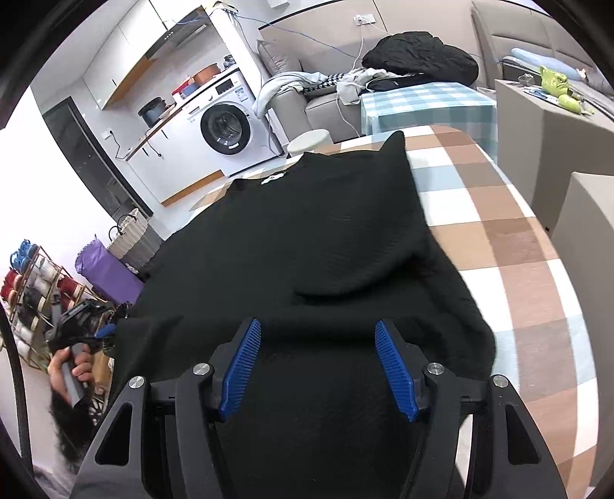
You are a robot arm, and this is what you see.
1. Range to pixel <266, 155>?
That's 196.3 cm.
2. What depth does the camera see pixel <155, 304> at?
Roughly 33.0 cm from the viewpoint.
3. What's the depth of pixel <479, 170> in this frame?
It's about 26.9 cm away.
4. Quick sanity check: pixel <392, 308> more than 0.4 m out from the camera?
No
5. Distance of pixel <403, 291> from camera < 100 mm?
No
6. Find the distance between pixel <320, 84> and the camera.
About 136.6 cm.
